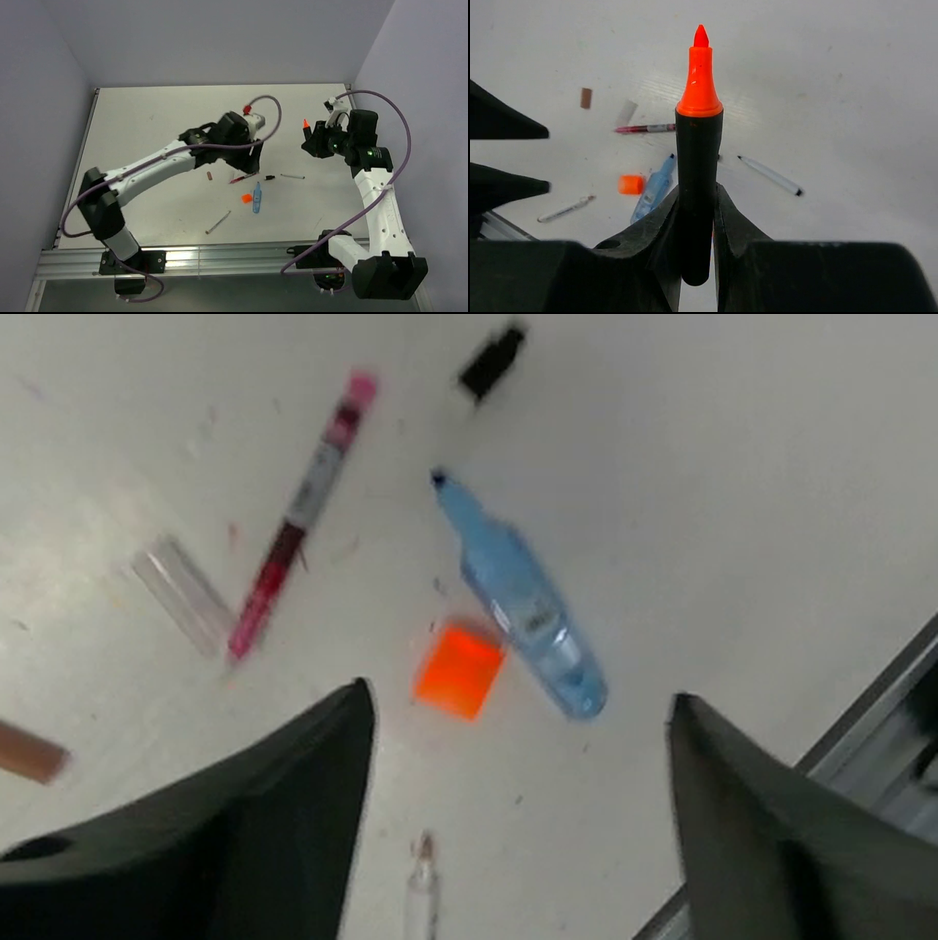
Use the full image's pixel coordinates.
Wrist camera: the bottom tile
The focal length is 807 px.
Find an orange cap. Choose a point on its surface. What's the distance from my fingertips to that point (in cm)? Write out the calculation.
Where the fingertips would meet: pixel (520, 708), depth ≈ 14.9 cm
Orange cap: pixel (458, 672), depth ≈ 31.4 cm
Ahead = object depth - fingertip depth = 31.4 - 14.9 = 16.5 cm
Right of the fingertips ≈ -3.1 cm
Down from the fingertips ≈ 0.5 cm
Distance = √(ahead² + right² + down²) = √(16.5² + (-3.1)² + 0.5²) = 16.8 cm
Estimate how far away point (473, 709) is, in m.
0.317
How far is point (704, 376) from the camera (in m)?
0.337
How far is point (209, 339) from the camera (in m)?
0.280
